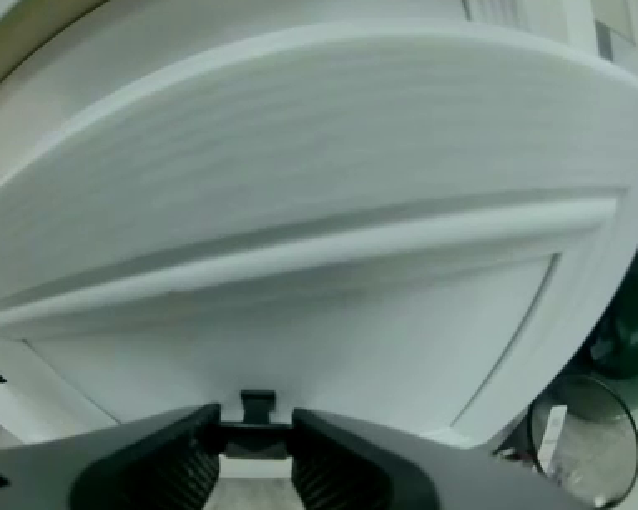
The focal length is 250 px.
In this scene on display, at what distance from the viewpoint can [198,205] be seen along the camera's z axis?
69mm

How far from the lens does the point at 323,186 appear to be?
7.0 cm

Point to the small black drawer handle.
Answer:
[260, 412]

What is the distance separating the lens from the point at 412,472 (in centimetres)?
5.2

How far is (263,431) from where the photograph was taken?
88 mm
